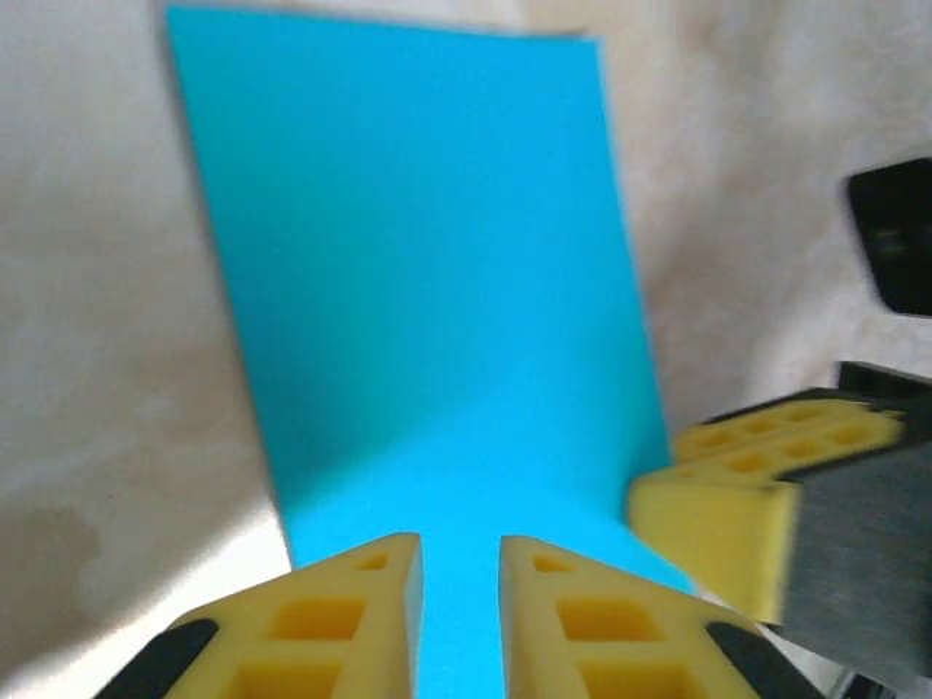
Next target the teal paper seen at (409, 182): what gripper-frame move gets the fingertips there?
A: 1.0 centimeters to the left, 5.3 centimeters up, 4.8 centimeters forward
B: 1.0 centimeters to the left, 5.3 centimeters down, 4.8 centimeters forward
A
